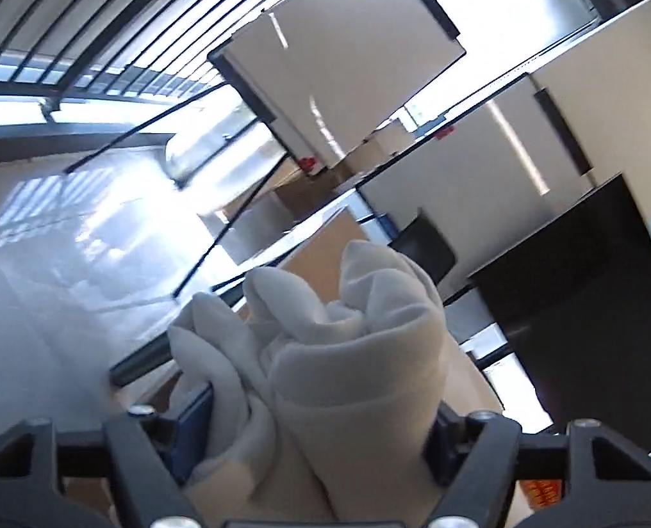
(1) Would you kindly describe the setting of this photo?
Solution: It is a bright indoor space with a shiny, pale grey floor.
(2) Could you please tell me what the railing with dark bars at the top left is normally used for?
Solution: It is normally used as a safety barrier to keep people from falling.
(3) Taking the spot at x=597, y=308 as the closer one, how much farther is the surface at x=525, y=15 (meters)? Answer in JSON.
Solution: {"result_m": 1.35}
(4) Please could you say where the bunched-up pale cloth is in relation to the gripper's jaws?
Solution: Between the gripper's jaws
